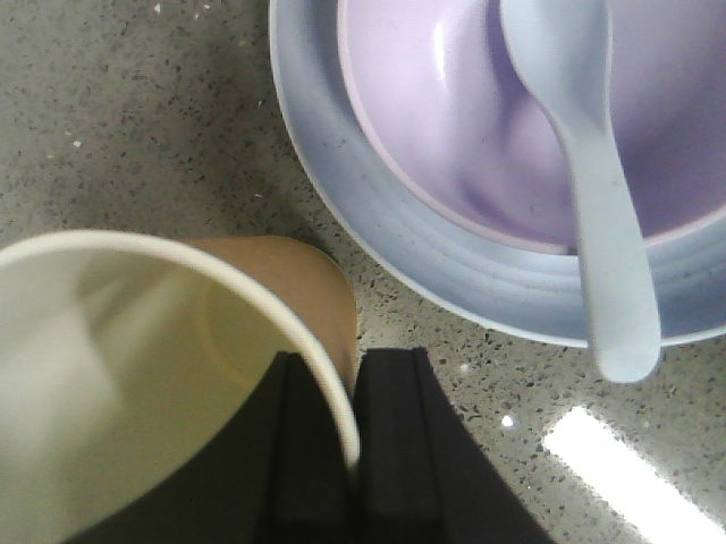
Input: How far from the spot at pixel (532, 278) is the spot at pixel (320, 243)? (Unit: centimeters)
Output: 8.3
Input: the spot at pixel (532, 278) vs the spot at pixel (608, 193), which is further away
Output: spot at pixel (532, 278)
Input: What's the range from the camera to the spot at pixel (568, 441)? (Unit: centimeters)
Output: 21.7
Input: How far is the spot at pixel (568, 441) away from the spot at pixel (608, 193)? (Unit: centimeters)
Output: 10.9
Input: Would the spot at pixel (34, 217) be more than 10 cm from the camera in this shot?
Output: Yes.
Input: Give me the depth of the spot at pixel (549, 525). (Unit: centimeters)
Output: 21.8
